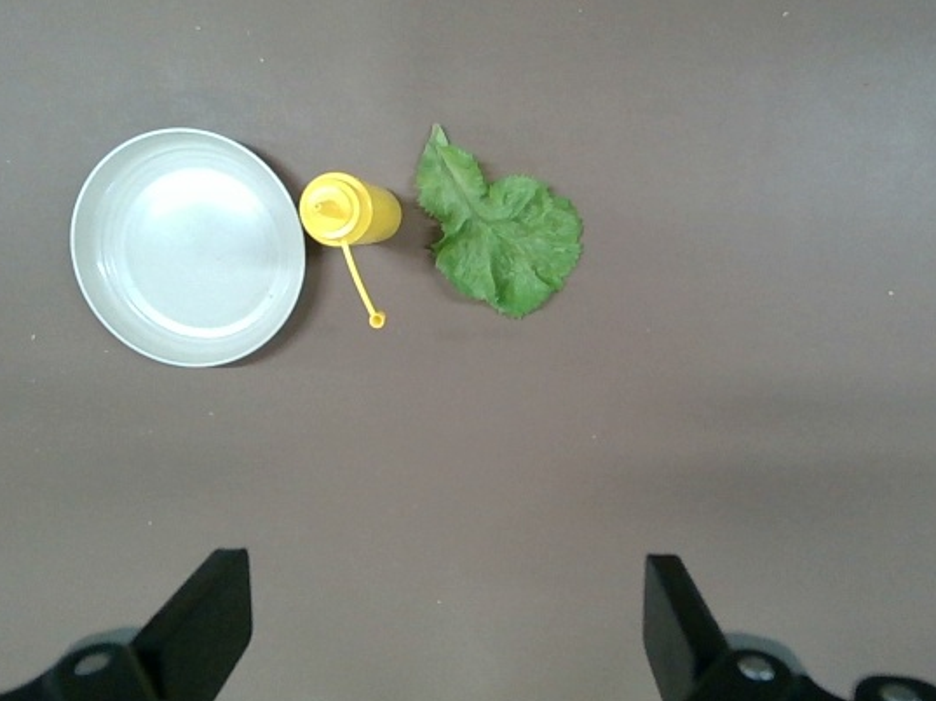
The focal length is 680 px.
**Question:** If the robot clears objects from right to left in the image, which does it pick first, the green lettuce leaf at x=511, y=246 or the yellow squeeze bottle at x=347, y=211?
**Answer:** The green lettuce leaf

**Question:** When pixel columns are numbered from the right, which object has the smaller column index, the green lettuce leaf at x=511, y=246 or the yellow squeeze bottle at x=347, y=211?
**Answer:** The green lettuce leaf

